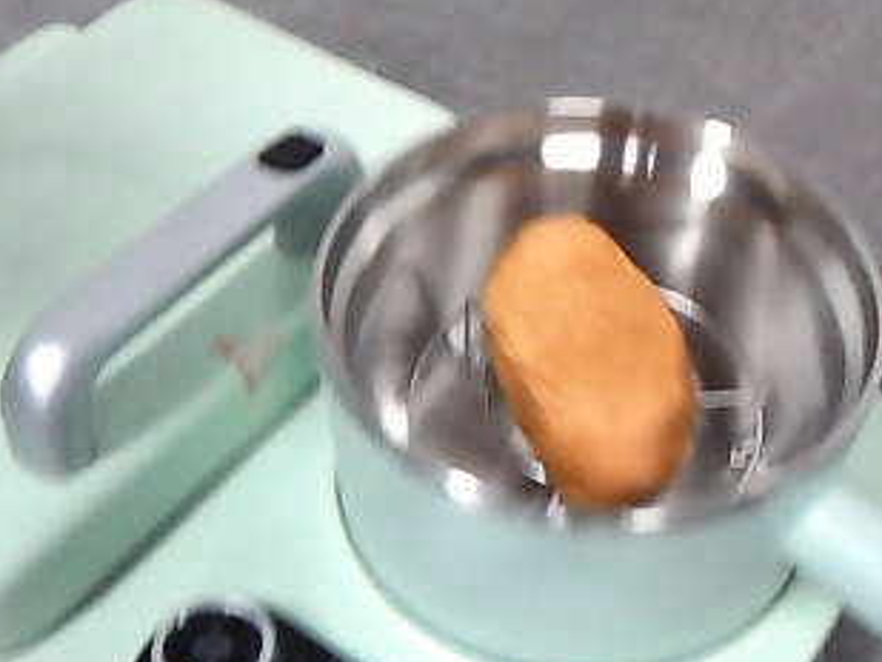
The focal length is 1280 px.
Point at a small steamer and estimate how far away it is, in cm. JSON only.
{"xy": [552, 583], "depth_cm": 32.6}
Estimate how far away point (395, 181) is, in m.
0.36
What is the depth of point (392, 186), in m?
0.36
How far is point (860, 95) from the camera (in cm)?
63.7
